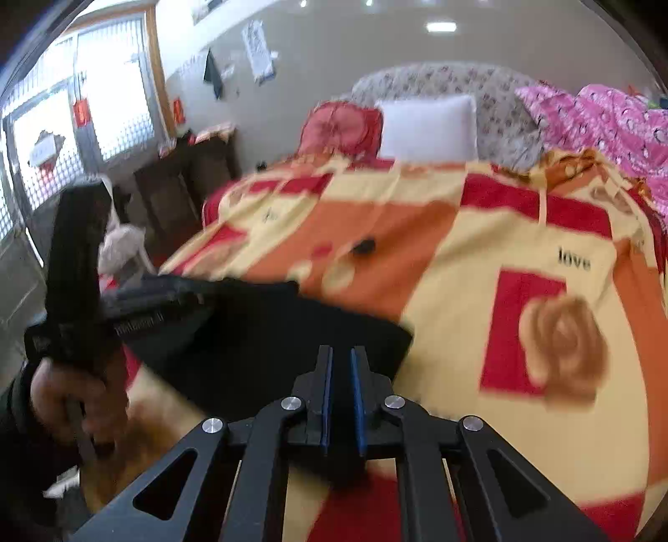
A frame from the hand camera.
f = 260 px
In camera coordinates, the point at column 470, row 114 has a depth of 67.0 centimeters.
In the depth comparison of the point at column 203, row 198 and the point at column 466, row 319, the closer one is the point at column 466, row 319.
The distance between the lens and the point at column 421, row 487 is 4.5 centimeters.
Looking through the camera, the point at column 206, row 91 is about 146.6 centimeters away.
